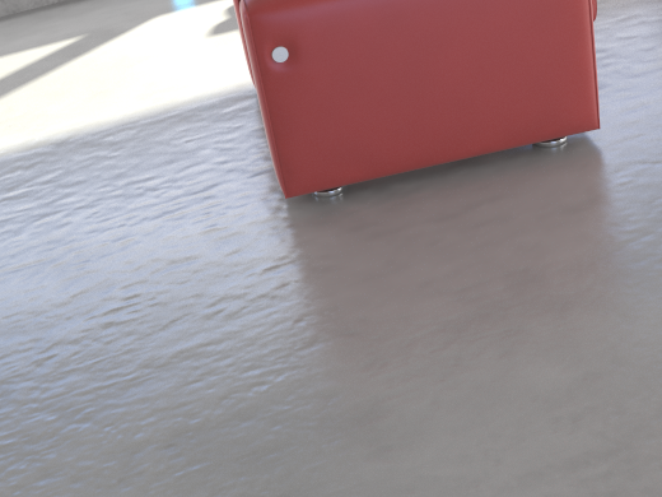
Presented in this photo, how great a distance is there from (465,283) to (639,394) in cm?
64

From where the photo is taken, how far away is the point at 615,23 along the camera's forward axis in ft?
14.6

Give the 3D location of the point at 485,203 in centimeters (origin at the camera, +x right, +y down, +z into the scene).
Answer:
(46, -13, 332)

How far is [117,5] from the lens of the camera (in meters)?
6.02

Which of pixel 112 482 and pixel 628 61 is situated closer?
pixel 112 482

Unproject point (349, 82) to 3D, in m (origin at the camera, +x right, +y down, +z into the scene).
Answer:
(0.05, -0.49, 3.32)

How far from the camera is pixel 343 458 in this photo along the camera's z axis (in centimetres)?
243

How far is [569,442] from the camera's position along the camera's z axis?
7.70 ft

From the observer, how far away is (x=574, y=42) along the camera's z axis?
3368 millimetres

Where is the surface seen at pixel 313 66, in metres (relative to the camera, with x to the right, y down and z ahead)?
(-0.05, -0.53, 3.28)

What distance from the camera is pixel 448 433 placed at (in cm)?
244

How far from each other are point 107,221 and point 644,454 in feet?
6.55

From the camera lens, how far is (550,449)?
2338mm

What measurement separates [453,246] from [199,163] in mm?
1179

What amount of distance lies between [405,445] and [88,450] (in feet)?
2.41

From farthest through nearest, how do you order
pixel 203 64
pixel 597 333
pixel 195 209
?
pixel 203 64, pixel 195 209, pixel 597 333

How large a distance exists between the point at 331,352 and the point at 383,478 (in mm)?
497

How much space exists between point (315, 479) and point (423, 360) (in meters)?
0.45

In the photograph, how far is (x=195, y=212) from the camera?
11.8 ft

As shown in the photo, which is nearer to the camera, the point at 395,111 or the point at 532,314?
the point at 532,314

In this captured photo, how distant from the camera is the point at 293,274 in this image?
10.3ft

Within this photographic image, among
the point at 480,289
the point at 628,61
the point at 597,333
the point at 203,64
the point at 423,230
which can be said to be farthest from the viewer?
the point at 203,64

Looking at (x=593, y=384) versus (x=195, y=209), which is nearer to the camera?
(x=593, y=384)
